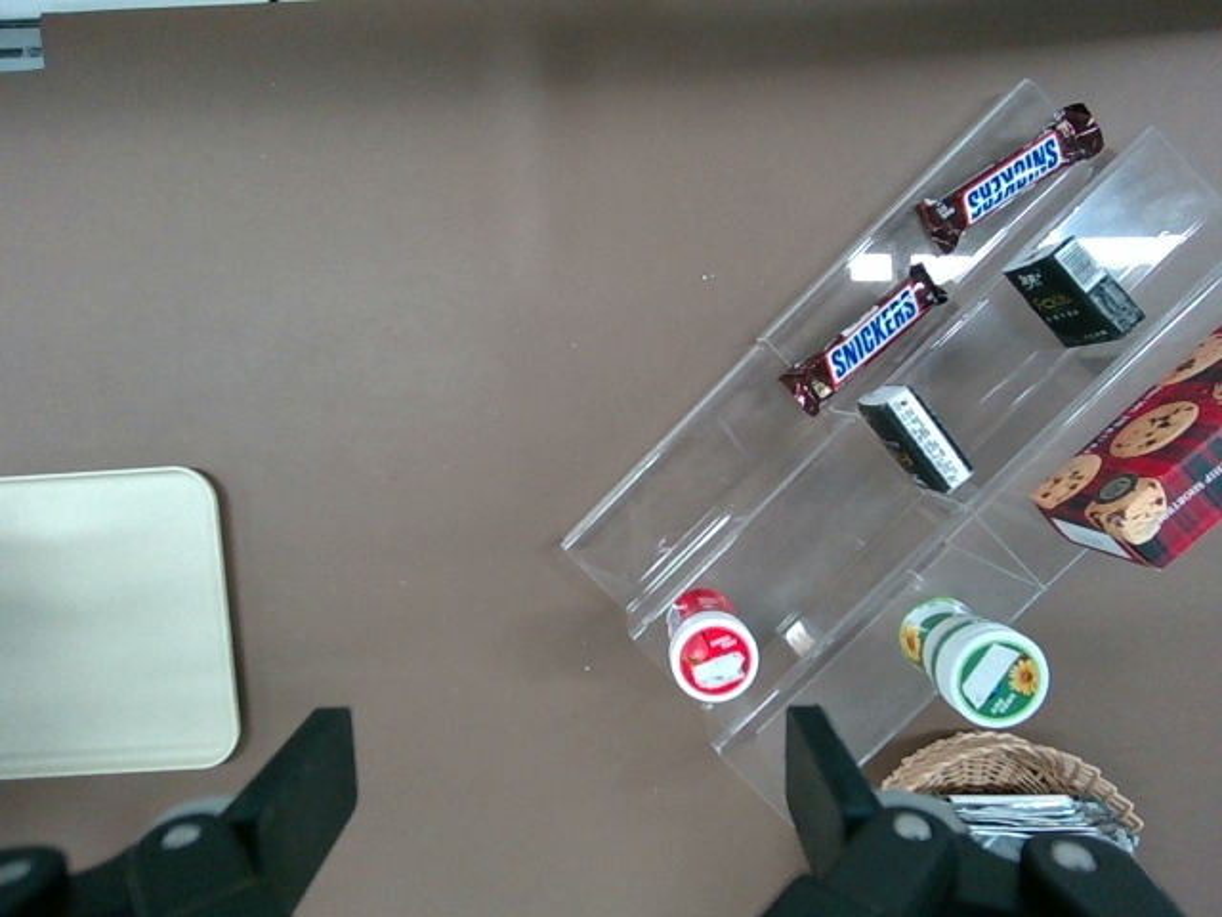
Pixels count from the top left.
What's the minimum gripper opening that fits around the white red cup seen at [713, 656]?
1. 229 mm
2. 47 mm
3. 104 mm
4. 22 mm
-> 2. 47 mm
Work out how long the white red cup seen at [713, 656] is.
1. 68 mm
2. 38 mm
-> 1. 68 mm
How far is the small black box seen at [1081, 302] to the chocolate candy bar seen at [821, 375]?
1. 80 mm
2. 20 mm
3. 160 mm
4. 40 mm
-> 3. 160 mm
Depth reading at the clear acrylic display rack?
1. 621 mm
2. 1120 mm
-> 1. 621 mm
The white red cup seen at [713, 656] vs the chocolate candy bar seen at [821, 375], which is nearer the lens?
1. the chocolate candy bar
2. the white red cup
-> 2. the white red cup
